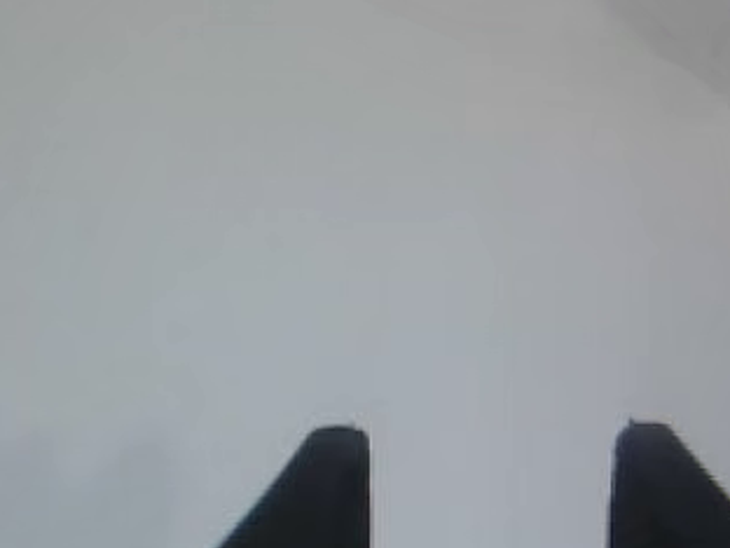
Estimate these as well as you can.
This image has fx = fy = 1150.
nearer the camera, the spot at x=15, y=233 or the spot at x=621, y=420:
The spot at x=621, y=420.
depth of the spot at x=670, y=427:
35 cm.
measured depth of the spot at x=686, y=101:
41 cm.
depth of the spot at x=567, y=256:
39 cm.
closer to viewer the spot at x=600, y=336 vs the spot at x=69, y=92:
The spot at x=600, y=336.
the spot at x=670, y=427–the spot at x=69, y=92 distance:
26 cm.
